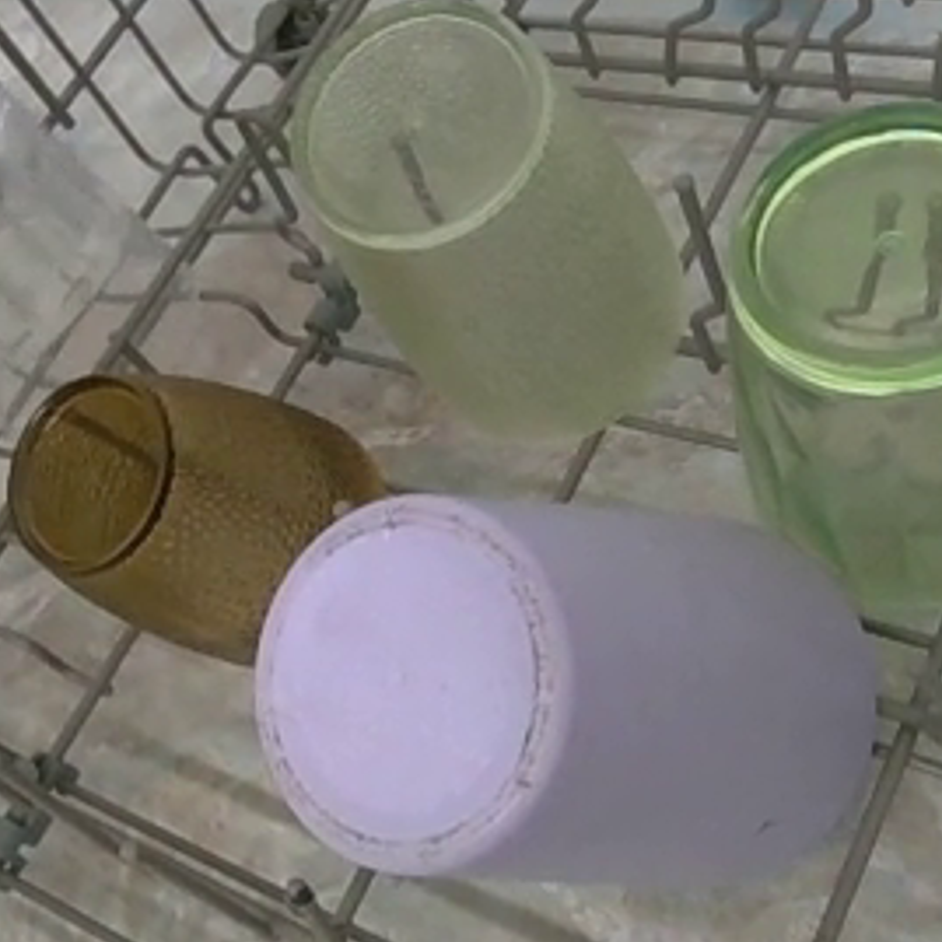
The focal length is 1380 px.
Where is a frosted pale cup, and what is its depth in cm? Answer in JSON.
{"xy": [485, 215], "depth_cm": 28.6}
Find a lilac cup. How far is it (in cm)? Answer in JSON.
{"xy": [562, 695], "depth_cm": 20.6}
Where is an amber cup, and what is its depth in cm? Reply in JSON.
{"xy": [176, 506], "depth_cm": 31.4}
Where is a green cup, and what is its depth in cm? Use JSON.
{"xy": [912, 337], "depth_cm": 25.6}
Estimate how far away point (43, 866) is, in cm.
41.1
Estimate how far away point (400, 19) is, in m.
0.302
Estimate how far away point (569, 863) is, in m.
0.224
